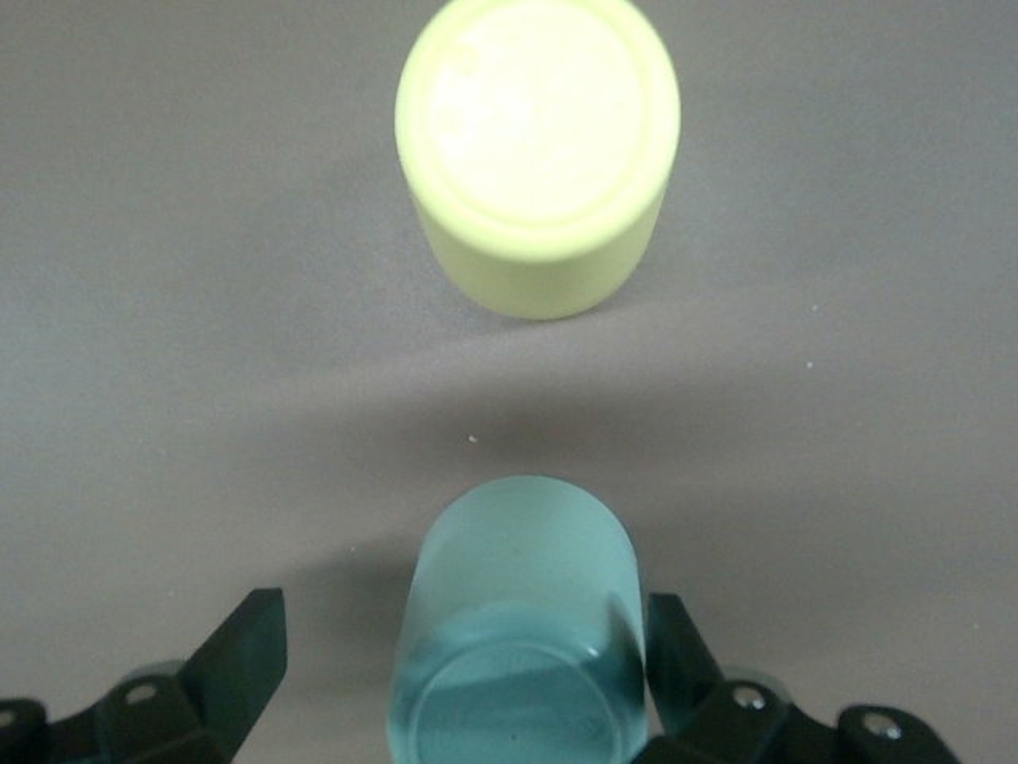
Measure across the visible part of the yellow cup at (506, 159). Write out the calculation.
Physical span: about 5.3 cm
Endpoints: (400, 159), (673, 159)
Span in pixels = 673 - 400 = 273 px
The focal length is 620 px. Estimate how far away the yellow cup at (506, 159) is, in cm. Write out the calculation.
Depth = focal length * physical span / span in pixels = 620 * 5.3 / 273 = 12.0 cm
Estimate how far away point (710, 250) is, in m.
0.198
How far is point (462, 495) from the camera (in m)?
0.205
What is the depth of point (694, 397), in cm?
20.1
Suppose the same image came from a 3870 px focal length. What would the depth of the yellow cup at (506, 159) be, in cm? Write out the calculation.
Depth = focal length * physical span / span in pixels = 3870 * 5.3 / 273 = 75.1 cm
